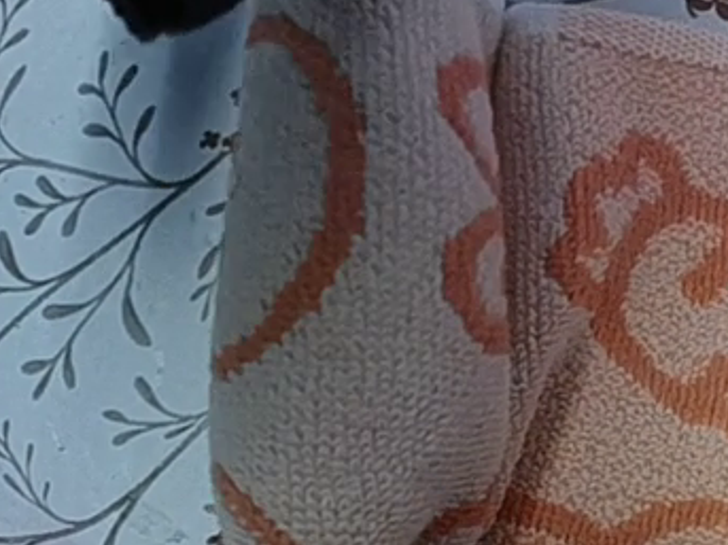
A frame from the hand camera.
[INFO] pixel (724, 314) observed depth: 11.0 centimetres
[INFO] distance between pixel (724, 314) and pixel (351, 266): 6.9 centimetres
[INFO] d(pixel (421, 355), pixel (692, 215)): 6.2 centimetres
